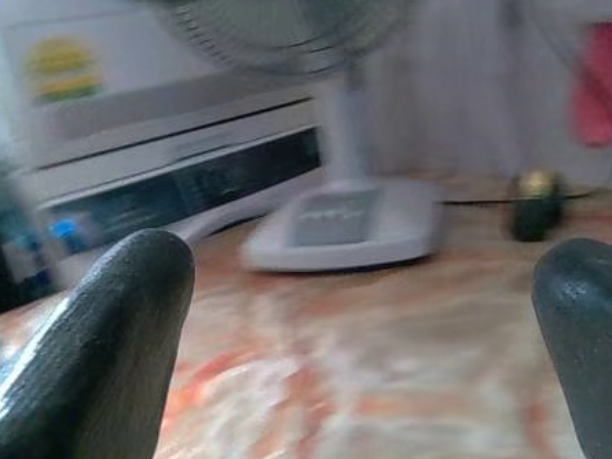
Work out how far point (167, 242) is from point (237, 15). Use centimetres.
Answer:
roughly 60.6 centimetres
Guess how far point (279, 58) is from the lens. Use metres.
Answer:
roughly 0.636 metres
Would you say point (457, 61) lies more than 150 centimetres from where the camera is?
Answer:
no
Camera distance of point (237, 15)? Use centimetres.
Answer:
roughly 65.1 centimetres
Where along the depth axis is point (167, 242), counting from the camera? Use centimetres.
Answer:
roughly 10.1 centimetres
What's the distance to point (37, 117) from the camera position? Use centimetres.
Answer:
roughly 82.7 centimetres
